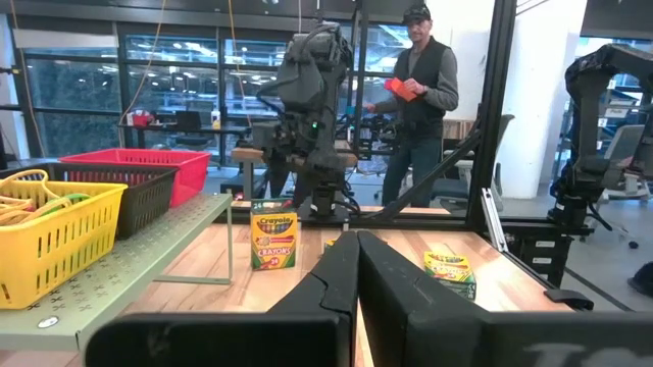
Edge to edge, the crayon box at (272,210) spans 7.4 centimeters.
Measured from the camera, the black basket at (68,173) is 38.3 centimeters away.
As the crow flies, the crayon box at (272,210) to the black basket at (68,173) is 27.4 centimeters.
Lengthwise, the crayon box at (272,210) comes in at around 11.7 centimeters.
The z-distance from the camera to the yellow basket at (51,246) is 20.8 centimeters.
